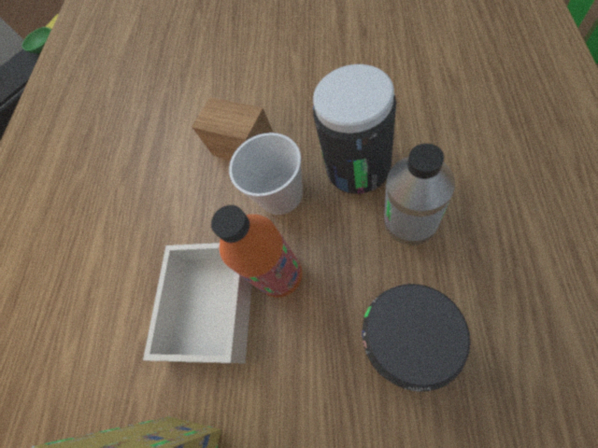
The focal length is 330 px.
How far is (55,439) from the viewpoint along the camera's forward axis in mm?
401

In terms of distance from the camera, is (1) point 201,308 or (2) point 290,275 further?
(1) point 201,308

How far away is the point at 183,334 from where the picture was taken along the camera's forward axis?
1.371ft

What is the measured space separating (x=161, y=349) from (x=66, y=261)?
238 mm

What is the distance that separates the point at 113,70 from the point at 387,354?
2.420ft

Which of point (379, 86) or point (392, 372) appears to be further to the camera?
point (379, 86)

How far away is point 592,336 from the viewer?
1.095 ft

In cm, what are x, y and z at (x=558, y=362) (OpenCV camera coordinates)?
(25.9, 13.8, 33.1)

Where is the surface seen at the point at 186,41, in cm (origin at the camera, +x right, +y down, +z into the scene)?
(-22.6, -36.6, 66.5)

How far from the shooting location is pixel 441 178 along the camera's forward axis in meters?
0.31

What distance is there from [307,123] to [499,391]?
418 mm

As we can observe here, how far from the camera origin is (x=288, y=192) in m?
0.40

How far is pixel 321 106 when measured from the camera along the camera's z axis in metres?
0.34

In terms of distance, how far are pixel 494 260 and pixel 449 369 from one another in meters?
0.18

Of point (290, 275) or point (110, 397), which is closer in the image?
point (290, 275)

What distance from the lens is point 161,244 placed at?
1.585ft

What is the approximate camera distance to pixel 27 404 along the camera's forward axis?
0.43m
